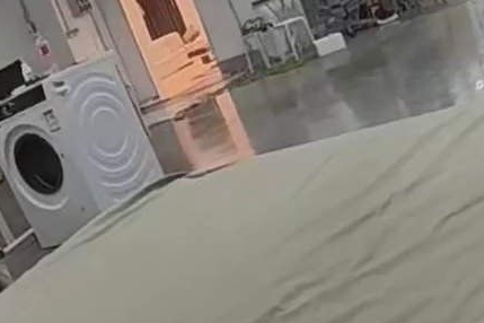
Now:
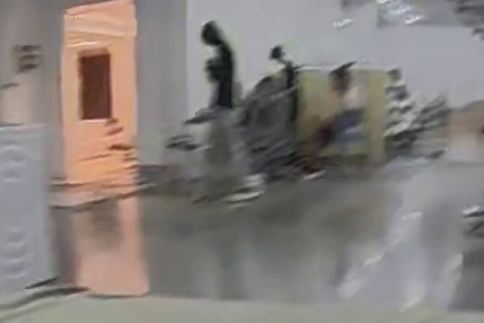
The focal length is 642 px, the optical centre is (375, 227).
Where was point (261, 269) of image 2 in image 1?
[361, 118]
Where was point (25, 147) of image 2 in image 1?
[102, 76]
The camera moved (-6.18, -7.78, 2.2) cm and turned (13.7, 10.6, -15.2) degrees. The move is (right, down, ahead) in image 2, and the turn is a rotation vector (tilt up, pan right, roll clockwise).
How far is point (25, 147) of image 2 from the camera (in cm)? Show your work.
Same point in image 1: (102, 76)
Lens distortion: too large to triangulate
Depth by eye ≈ 289.6 cm
